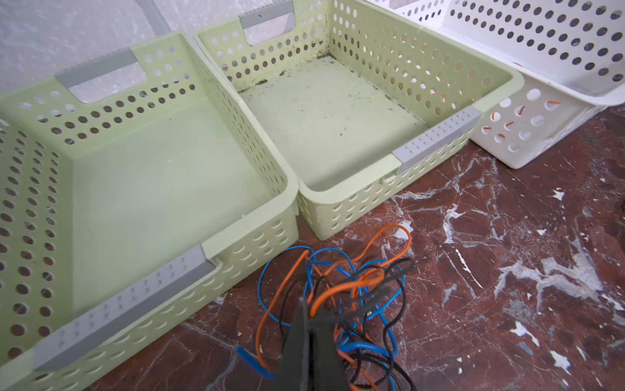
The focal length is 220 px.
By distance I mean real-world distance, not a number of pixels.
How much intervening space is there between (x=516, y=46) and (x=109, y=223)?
0.580 m

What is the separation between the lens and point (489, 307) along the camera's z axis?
16.7 centimetres

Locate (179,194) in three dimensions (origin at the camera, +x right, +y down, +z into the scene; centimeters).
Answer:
(-14.6, 0.0, 24.1)

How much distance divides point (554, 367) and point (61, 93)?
505 mm

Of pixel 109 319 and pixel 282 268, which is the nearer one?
pixel 109 319

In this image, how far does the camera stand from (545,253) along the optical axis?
185 mm

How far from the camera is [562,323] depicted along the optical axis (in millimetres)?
159

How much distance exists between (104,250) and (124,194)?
0.063 metres

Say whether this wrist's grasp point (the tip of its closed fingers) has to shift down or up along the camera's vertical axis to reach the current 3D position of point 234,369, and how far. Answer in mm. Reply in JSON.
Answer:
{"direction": "down", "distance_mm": 68}

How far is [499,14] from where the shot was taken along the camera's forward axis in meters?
0.335

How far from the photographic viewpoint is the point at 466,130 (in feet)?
0.538

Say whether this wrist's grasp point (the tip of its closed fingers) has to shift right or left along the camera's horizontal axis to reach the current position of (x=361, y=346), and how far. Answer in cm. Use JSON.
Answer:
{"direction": "right", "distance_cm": 3.5}

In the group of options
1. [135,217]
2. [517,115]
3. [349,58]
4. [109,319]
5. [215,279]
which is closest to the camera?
[109,319]

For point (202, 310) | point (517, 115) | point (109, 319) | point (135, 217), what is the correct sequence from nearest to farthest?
point (109, 319) < point (202, 310) < point (517, 115) < point (135, 217)

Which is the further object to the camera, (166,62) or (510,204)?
(166,62)

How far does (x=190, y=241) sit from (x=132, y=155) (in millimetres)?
159

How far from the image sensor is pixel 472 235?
197 millimetres

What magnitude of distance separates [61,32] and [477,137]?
0.574 metres

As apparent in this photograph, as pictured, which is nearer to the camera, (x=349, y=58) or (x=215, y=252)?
(x=215, y=252)

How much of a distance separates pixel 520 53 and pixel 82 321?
541 mm

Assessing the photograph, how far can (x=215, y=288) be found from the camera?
167 millimetres

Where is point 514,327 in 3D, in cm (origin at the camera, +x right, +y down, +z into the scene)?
(14.8, 9.1, 15.9)

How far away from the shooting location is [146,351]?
0.168 m

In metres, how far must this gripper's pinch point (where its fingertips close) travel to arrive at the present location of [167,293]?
0.076

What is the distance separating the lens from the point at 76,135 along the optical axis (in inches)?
10.72

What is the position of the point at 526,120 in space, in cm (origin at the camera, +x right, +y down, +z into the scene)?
(19.5, -6.2, 19.8)

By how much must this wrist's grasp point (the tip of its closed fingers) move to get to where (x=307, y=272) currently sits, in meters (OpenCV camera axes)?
(-0.004, 0.013, 0.094)
